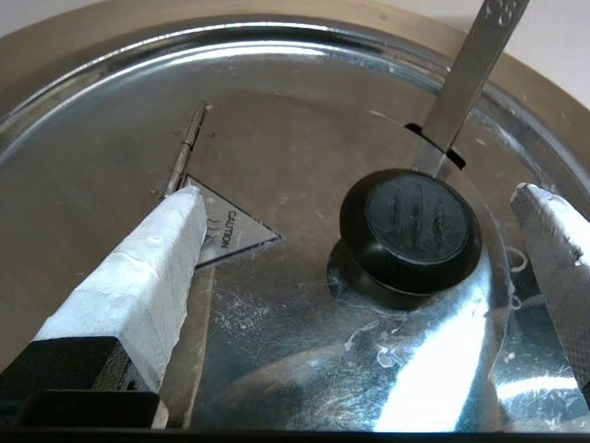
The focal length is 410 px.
For the black knob, the width is 4.4 centimeters.
Comparing the lid and the black knob, the more distant object is the lid.
Seen from the camera, the rod lies at a depth of 15.7 centimeters.
